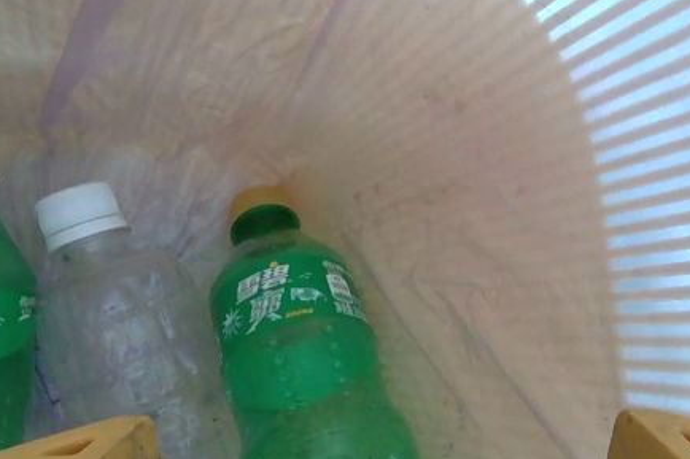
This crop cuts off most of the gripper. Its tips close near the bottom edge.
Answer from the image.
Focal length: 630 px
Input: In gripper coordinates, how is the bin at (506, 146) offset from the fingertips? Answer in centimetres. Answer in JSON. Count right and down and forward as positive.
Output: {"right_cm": 3.6, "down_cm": -1.0, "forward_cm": 10.5}
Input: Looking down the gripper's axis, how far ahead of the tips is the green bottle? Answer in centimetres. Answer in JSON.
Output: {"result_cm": 10.1}
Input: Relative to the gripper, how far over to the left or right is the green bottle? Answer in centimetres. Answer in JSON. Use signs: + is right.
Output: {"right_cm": -2.8}
